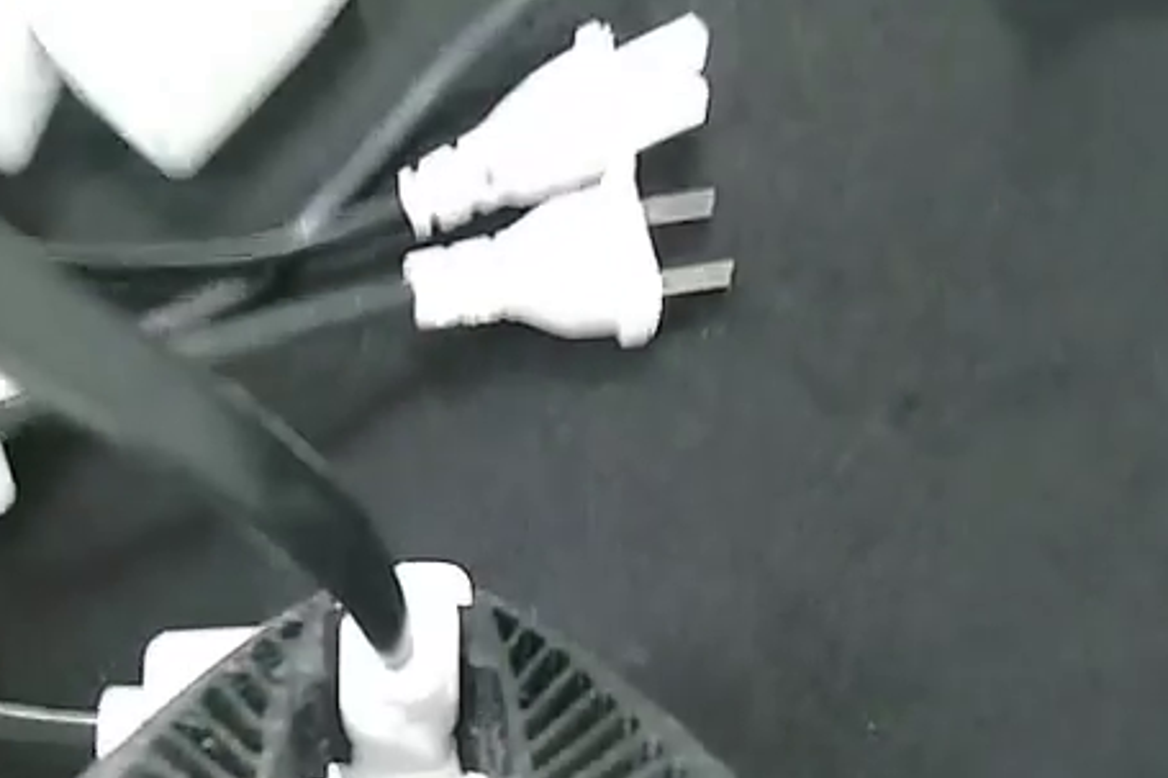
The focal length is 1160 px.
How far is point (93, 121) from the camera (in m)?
0.20
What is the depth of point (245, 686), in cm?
11.4
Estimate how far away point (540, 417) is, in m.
0.19
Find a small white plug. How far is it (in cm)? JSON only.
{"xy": [604, 98], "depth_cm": 18.0}
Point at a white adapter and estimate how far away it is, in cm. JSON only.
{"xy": [180, 1], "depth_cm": 17.9}
